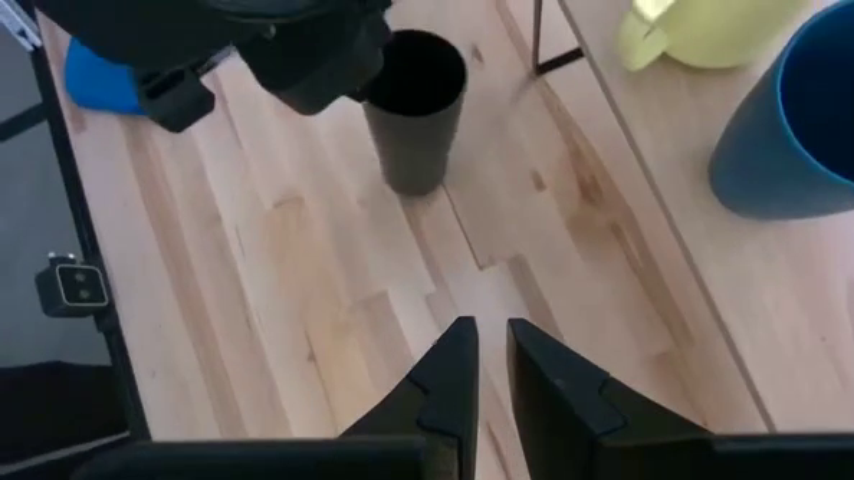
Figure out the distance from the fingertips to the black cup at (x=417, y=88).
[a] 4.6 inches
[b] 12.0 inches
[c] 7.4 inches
b
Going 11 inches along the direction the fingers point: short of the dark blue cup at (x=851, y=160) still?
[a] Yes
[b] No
b
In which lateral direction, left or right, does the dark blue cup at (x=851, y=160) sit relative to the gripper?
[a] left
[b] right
b
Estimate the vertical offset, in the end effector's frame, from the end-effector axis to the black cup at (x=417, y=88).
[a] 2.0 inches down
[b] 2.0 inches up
b
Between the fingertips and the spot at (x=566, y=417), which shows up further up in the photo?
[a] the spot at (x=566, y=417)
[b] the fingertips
b
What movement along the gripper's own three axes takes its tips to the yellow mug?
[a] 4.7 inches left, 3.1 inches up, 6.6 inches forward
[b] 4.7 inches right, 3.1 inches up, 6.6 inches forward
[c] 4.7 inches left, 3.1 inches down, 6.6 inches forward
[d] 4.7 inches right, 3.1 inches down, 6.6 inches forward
b
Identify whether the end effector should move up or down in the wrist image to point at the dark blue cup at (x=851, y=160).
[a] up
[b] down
a
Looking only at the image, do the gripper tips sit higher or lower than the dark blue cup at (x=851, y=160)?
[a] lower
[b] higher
a
